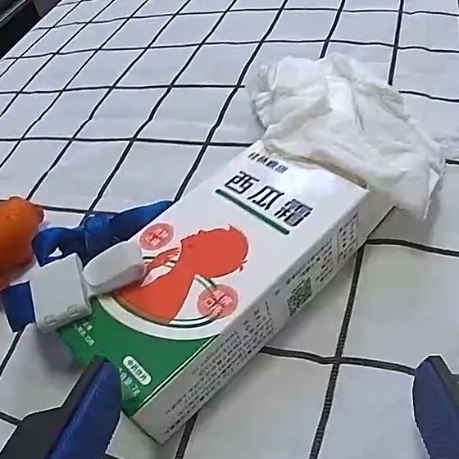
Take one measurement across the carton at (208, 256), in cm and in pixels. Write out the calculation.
Real size ≈ 5.5 cm
Edge pixels: (163, 211), (280, 329)
Size in pixels = √((280 − 163)² + (329 − 211)²) = 166 px
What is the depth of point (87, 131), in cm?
25.3
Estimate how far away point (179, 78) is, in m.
0.271
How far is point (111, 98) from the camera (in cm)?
27.0
